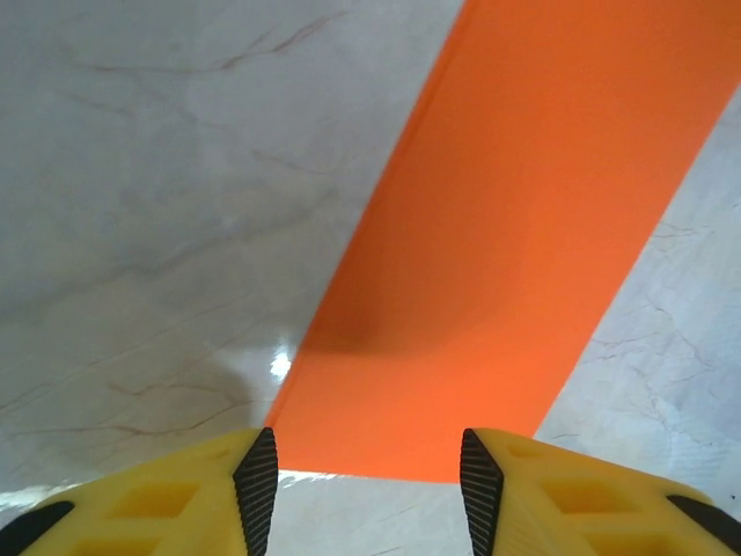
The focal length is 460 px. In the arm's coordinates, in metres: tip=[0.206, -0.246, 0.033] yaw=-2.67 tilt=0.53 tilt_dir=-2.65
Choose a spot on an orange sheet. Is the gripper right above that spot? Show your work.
Orange sheet: at (562, 121)
Going straight down, the gripper lands at: (329, 402)
Error right in the picture ≈ 0.062 m
Error up in the picture ≈ 0.059 m
Picture right, in the arm's axes = (cos(yaw), sin(yaw)) = (cos(-2.67), sin(-2.67)) = (-0.891, -0.454)
Picture up, in the arm's axes = (-sin(yaw), cos(yaw)) = (0.454, -0.891)
Move = error right · picture right + error up · picture up = 0.062 · (-0.891, -0.454) + 0.059 · (0.454, -0.891) = (-0.028, -0.081) m
Target = tip + move = (0.206, -0.246) + (-0.028, -0.081) = (0.178, -0.327) m
Length of the move = √((-0.028)² + (-0.081)²) = 0.086 m
Lined up (within 0.02 m)? 0.086 ≥ 0.02, so no
